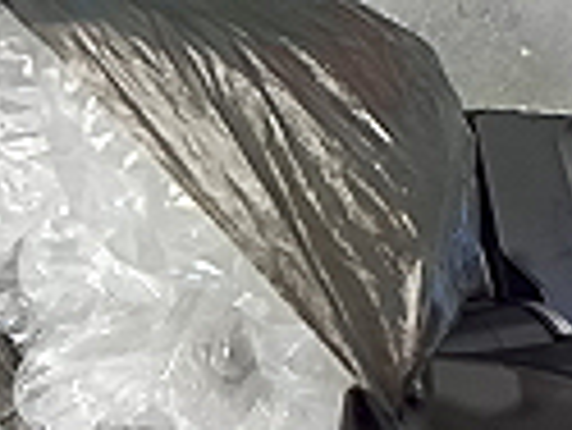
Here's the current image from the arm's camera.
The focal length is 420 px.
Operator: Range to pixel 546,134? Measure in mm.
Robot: 515
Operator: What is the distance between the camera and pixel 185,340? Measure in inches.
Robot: 5.8
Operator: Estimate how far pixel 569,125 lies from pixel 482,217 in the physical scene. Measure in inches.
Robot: 7.0
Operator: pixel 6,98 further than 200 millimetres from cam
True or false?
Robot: False.
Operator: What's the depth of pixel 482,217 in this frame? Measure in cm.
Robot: 48.6
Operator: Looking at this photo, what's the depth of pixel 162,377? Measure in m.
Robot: 0.150
